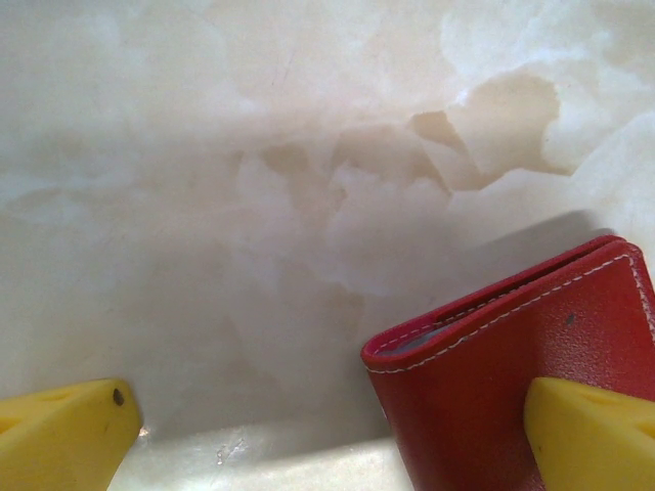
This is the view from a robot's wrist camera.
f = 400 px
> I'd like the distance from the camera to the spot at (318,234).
About 9.5 centimeters from the camera.
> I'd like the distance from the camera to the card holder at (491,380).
About 8.9 centimeters from the camera.
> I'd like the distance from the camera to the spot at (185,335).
About 9.3 centimeters from the camera.
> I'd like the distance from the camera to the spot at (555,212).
About 10.5 centimeters from the camera.
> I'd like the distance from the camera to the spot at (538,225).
About 10.5 centimeters from the camera.
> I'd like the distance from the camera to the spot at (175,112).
About 8.7 centimeters from the camera.
